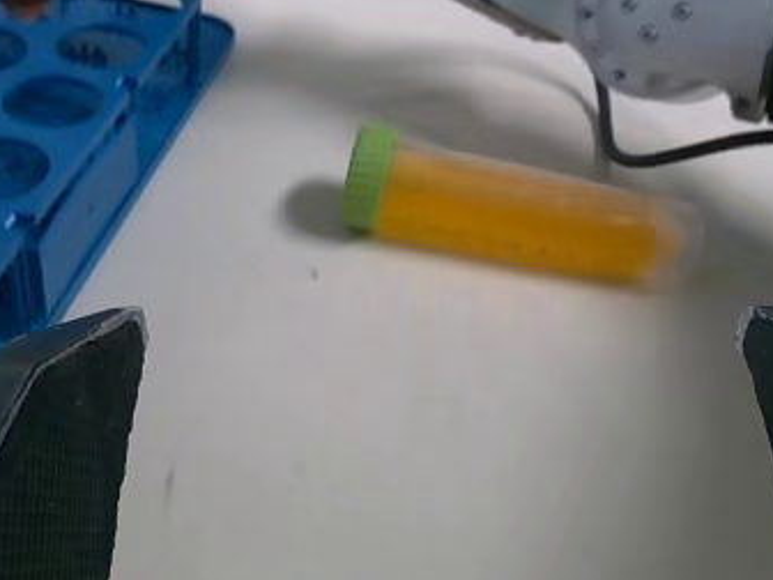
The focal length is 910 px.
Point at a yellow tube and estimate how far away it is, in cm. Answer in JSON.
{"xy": [465, 205], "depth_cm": 28.8}
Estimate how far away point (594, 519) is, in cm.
22.5
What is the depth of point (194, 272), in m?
0.28
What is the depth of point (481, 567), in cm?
21.0
